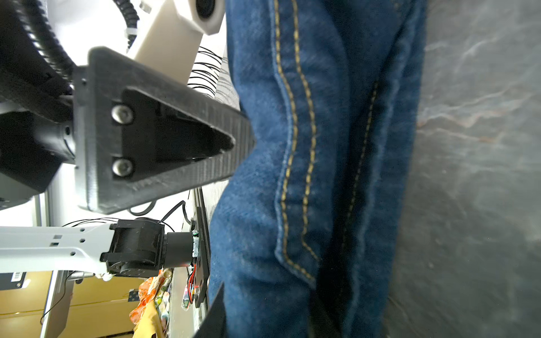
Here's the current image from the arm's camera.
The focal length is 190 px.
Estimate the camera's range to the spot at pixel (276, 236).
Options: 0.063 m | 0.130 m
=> 0.063 m
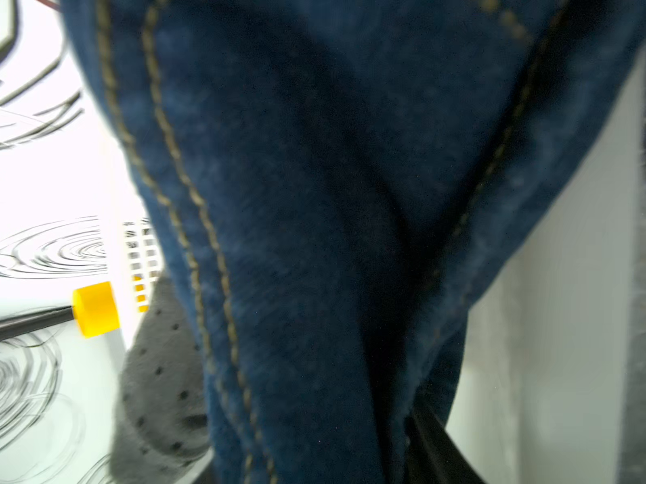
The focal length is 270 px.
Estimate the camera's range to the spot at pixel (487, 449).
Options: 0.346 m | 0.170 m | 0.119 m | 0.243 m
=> 0.170 m
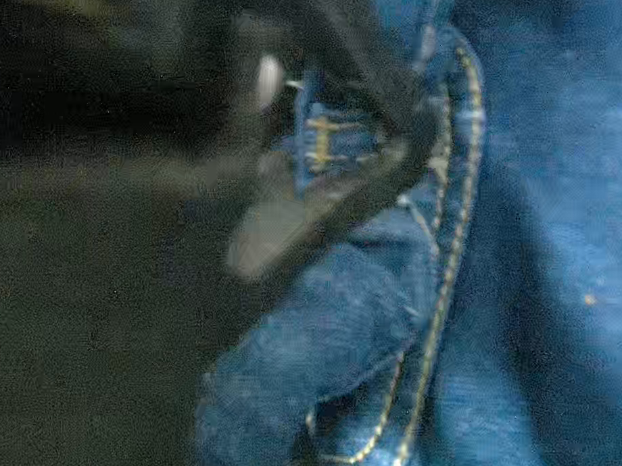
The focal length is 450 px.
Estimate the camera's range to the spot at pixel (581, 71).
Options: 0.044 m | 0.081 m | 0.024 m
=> 0.081 m
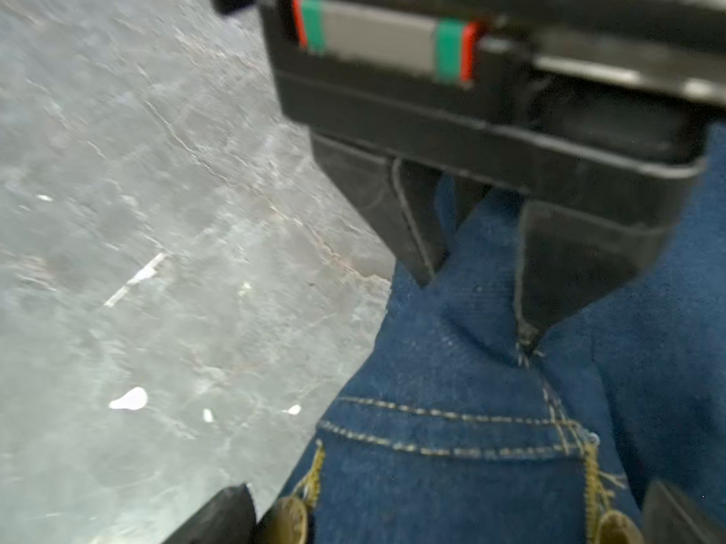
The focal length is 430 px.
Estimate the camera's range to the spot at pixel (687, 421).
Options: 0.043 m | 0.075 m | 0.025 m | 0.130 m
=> 0.130 m
